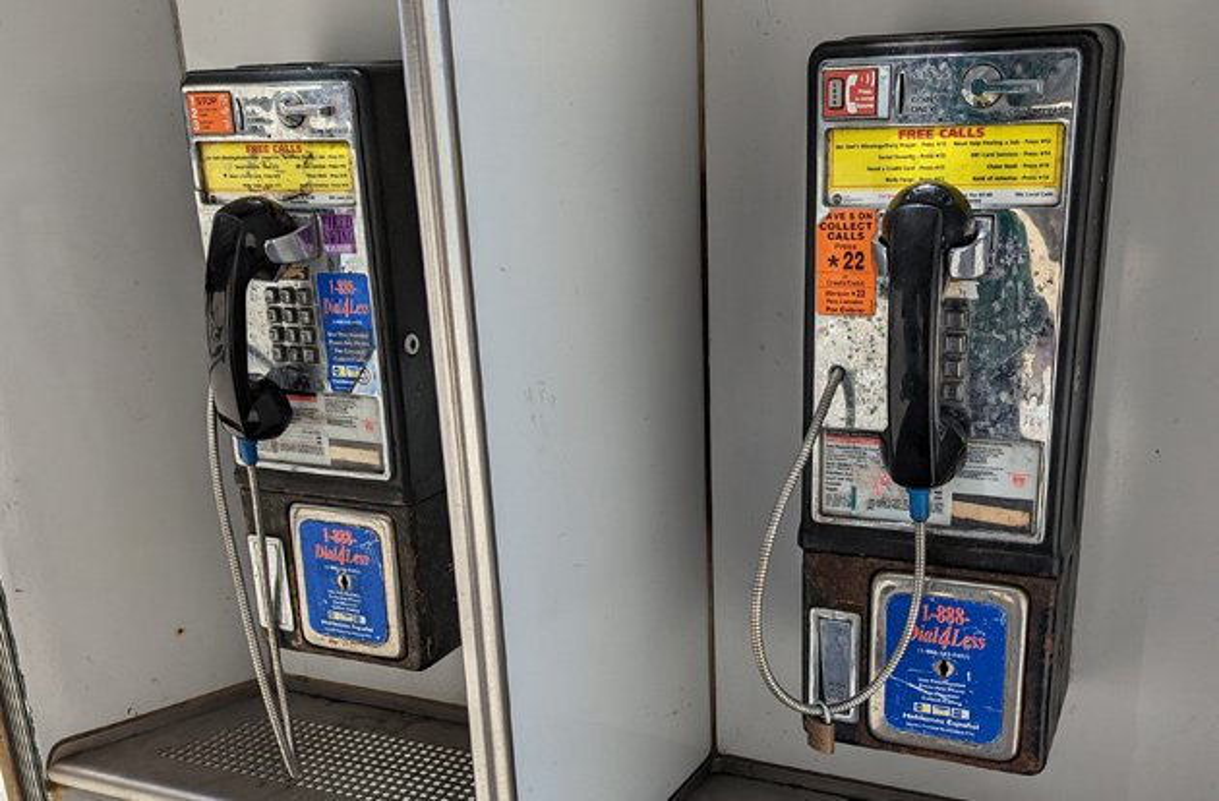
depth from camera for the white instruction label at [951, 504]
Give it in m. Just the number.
1.32

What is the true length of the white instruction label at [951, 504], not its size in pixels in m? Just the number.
0.16

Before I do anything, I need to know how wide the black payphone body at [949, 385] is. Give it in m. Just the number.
0.20

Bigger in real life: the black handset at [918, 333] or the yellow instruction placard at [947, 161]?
black handset

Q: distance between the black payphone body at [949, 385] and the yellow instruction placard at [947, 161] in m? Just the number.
0.16

